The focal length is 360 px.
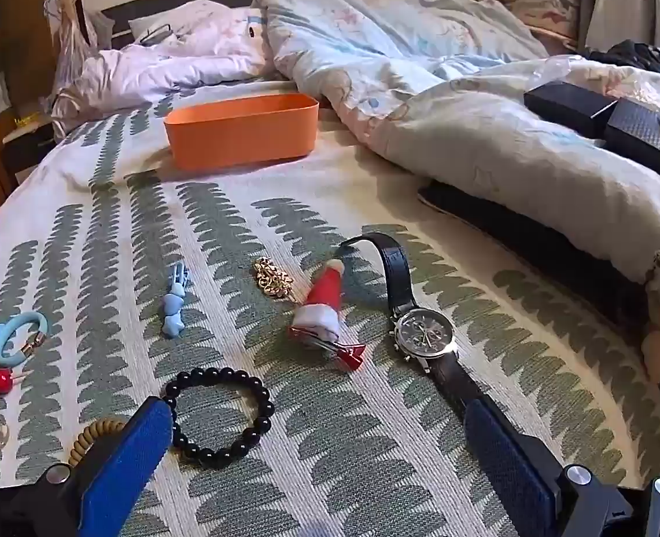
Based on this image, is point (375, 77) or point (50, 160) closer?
point (375, 77)

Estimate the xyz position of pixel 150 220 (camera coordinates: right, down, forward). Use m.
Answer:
(-0.190, -0.054, 0.347)

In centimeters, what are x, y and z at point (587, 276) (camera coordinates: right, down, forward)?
(23.1, 0.2, 26.2)

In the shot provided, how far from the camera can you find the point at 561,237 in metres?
0.277

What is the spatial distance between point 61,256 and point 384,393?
364 mm

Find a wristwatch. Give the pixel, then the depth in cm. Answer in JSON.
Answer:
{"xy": [421, 332], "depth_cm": 21.5}

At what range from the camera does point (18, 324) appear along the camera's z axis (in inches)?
9.39

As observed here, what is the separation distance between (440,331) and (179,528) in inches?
7.44

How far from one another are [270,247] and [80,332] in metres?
0.173

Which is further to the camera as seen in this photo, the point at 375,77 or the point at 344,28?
the point at 344,28

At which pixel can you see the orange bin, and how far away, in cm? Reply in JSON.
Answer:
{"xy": [242, 130], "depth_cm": 39.6}

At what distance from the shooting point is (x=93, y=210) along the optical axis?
16.05 inches

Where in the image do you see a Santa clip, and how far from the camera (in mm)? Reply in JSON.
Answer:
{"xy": [323, 309], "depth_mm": 207}

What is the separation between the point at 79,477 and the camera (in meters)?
0.056

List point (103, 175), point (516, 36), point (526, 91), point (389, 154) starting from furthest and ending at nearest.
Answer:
1. point (516, 36)
2. point (103, 175)
3. point (389, 154)
4. point (526, 91)

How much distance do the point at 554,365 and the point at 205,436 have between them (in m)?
0.221

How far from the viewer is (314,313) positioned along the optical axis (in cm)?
20.5

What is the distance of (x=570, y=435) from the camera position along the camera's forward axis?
0.159m

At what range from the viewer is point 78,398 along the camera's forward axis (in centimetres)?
18.7

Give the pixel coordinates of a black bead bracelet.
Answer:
(221, 416)

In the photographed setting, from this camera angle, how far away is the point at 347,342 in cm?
21.8
